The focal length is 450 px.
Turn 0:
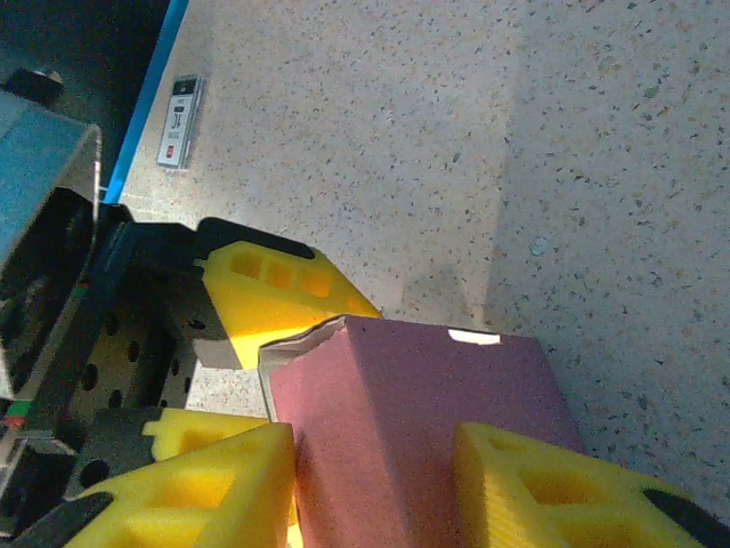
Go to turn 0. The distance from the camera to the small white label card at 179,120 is 416 mm.
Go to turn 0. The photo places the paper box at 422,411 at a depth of 99 mm.
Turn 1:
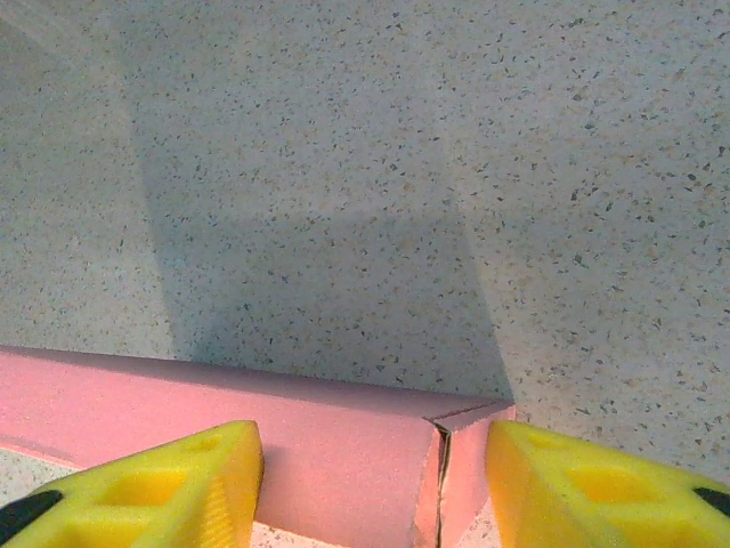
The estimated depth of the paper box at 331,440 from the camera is 91 mm.
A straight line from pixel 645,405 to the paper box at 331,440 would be 156 mm long.
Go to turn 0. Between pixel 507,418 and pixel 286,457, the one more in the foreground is pixel 286,457.
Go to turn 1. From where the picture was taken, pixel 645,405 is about 185 mm away.
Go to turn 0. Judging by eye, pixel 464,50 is 229 mm from the camera.
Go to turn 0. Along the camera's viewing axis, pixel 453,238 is 222 mm out.
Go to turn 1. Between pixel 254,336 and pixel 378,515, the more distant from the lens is pixel 254,336.
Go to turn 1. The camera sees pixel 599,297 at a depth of 200 mm.
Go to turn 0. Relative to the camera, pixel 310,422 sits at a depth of 97 mm.
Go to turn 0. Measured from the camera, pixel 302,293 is 146 mm away.
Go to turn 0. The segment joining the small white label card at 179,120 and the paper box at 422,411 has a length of 409 mm.
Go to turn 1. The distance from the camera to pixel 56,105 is 423 mm.
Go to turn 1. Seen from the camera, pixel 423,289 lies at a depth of 235 mm.
